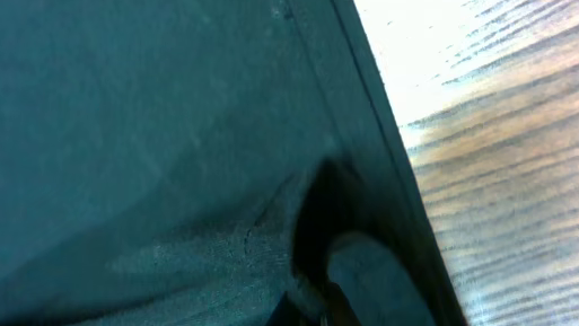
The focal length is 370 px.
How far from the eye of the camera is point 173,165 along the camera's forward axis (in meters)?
0.18

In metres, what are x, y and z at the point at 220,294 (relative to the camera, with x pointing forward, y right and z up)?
(0.181, -0.033, -0.065)

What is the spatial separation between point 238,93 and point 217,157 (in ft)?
0.10

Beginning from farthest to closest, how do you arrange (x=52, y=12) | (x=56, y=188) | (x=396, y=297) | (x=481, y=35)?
(x=56, y=188), (x=52, y=12), (x=396, y=297), (x=481, y=35)

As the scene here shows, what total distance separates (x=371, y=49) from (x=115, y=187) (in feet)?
0.47

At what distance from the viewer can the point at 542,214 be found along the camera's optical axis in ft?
0.42

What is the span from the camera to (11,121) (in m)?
0.20

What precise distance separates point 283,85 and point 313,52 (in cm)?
1.8

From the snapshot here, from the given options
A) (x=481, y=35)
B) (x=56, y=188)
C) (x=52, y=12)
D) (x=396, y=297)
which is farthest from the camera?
(x=56, y=188)

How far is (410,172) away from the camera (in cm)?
14.3

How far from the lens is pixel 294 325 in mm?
68

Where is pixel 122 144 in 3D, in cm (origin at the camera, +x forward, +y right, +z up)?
(18.5, -8.2, 0.9)

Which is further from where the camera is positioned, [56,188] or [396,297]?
[56,188]

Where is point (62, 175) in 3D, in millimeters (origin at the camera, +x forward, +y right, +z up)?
(200, -119, -7)

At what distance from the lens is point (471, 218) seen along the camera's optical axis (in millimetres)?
138

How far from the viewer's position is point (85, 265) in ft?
0.68

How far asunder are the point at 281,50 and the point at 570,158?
11.6 centimetres

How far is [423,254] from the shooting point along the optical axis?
0.479 feet

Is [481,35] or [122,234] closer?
[481,35]

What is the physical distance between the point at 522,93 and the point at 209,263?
0.15 m

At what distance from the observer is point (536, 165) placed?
4.99 inches

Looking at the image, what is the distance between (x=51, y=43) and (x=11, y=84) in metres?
0.03

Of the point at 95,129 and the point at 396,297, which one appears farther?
the point at 95,129
